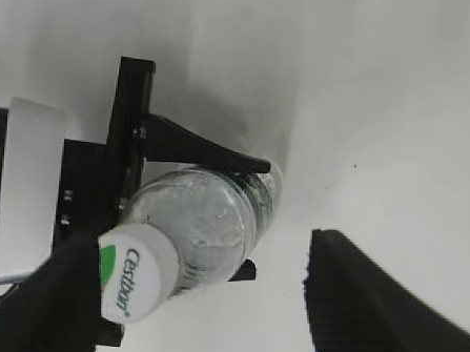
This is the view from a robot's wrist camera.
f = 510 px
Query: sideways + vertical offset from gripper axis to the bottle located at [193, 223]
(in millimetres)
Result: Left: 3 millimetres / down: 46 millimetres
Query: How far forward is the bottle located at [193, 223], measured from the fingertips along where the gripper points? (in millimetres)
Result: 97 millimetres
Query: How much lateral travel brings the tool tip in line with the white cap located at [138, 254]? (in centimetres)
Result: Left: 2 centimetres
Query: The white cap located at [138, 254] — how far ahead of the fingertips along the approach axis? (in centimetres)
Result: 4 centimetres
